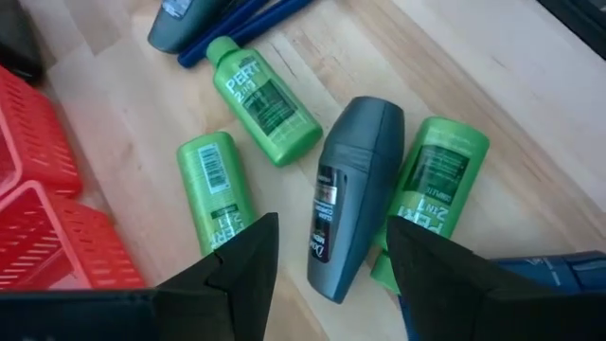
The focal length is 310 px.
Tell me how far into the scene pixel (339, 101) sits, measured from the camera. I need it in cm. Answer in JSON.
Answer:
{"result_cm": 20.7}
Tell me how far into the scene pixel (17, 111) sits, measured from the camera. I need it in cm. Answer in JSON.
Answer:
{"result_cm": 19.8}
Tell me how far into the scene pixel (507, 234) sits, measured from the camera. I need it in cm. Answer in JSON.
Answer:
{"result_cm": 17.4}
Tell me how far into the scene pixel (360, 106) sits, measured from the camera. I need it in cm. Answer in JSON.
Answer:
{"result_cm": 16.4}
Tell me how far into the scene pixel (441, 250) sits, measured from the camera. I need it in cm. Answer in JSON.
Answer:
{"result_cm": 7.6}
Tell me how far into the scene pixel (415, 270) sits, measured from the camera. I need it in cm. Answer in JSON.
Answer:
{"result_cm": 8.4}
